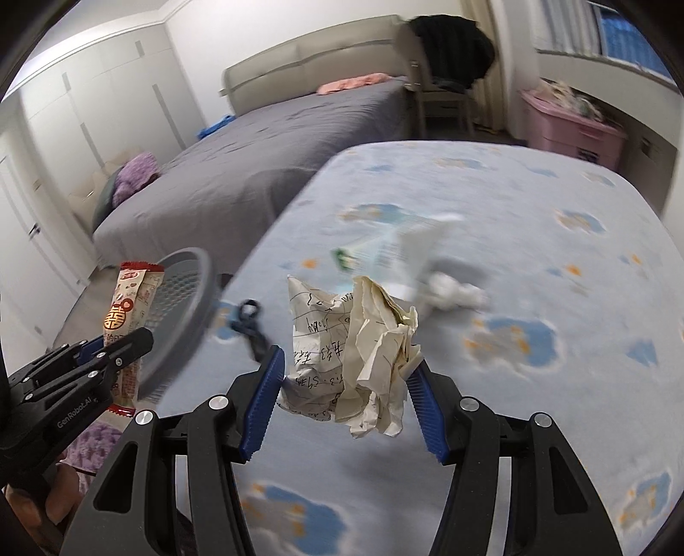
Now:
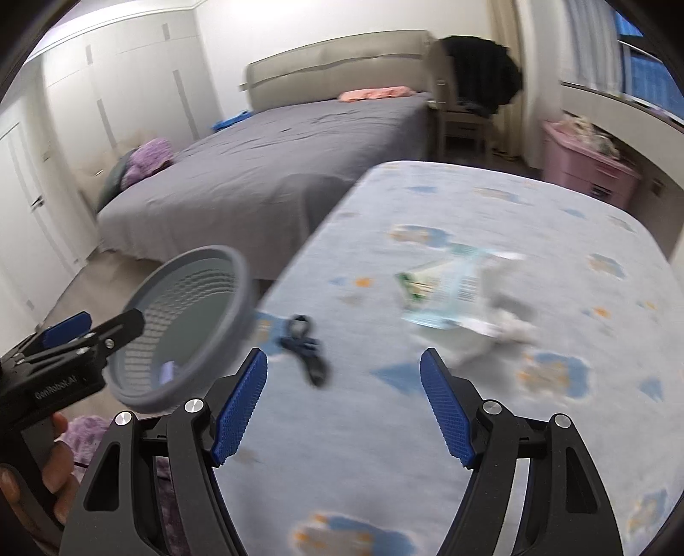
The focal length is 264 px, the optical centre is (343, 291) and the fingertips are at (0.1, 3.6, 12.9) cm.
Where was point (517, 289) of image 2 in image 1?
[467, 253]
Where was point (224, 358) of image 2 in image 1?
[189, 347]
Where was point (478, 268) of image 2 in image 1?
[397, 232]
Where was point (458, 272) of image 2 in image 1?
[381, 239]
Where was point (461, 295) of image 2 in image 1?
[380, 261]
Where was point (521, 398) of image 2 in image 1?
[470, 369]
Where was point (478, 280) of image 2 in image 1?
[397, 245]
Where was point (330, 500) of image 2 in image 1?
[269, 470]
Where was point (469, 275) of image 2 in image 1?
[388, 240]
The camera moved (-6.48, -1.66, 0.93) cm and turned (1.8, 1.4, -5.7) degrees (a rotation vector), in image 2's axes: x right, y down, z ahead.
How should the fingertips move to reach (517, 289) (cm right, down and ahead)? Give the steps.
Match in image 1: (467, 253)
Lens distortion: too large to triangulate
Depth by eye ~ 24.4 cm
Right of the camera ~ 19.2 cm
Down from the camera ~ -0.2 cm
Offset = (right, down, depth) - fingertips = (19.2, -0.2, 24.4) - (0.1, 3.6, 12.9) = (19.1, -3.8, 11.5) cm
Between the fingers? no
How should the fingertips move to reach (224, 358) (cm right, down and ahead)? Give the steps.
Match in image 1: (189, 347)
Lens distortion: too large to triangulate
Depth by eye ~ 23.5 cm
Right of the camera ~ -11.8 cm
Down from the camera ~ 6.6 cm
Offset = (right, down, depth) - fingertips = (-11.8, 6.6, 23.5) - (0.1, 3.6, 12.9) = (-11.9, 3.0, 10.6) cm
Between the fingers? no
